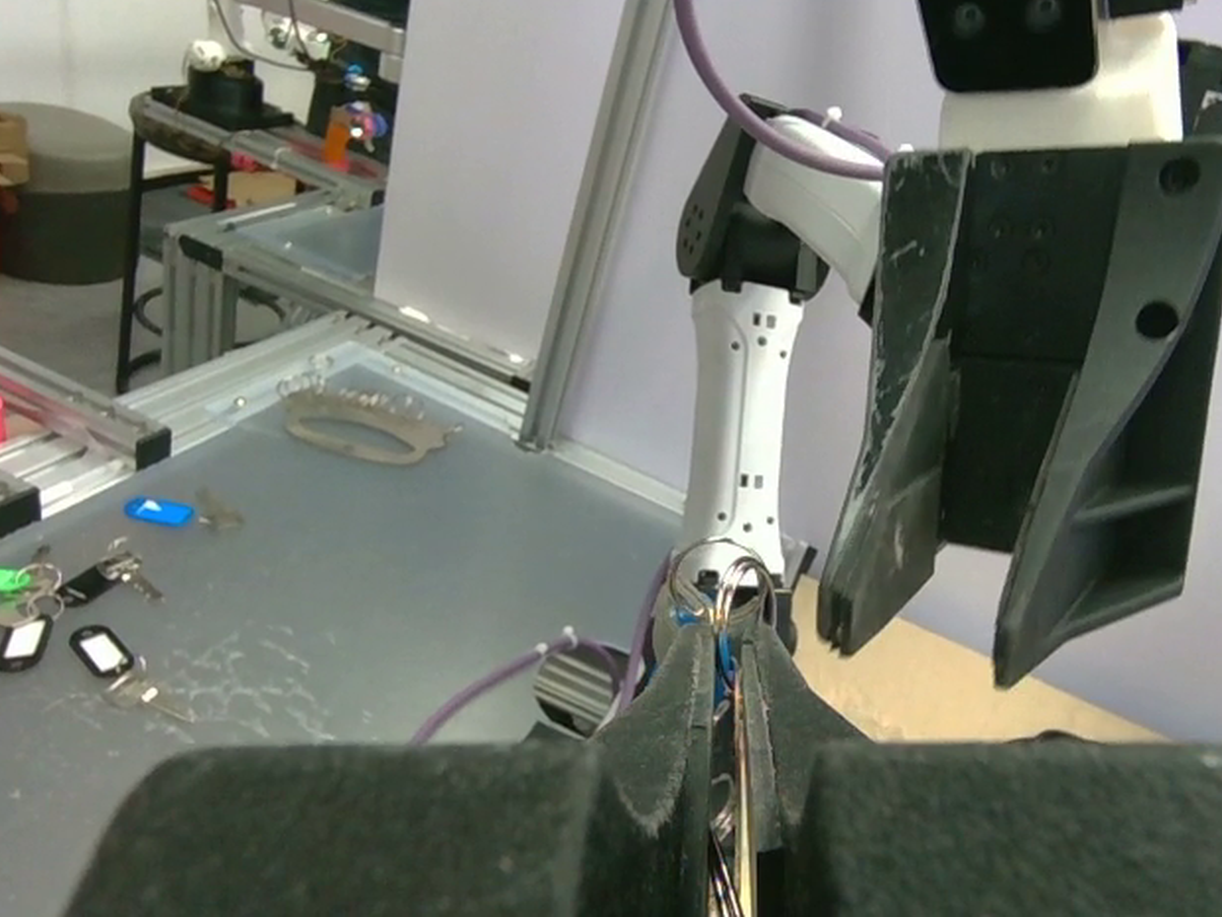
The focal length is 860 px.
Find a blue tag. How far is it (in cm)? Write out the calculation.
Pixel: (154, 511)
Edge pixels: (127, 504), (192, 519)
Size in pixels = √((192 - 127)² + (519 - 504)²) = 67 px
Real size ≈ 4.7 cm
Distance from the camera = focal length × real size / size in pixels = 860 × 4.7 / 67 = 60.3 cm
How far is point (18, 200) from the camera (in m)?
2.126
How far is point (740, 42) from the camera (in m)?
0.708
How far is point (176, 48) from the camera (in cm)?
276.1
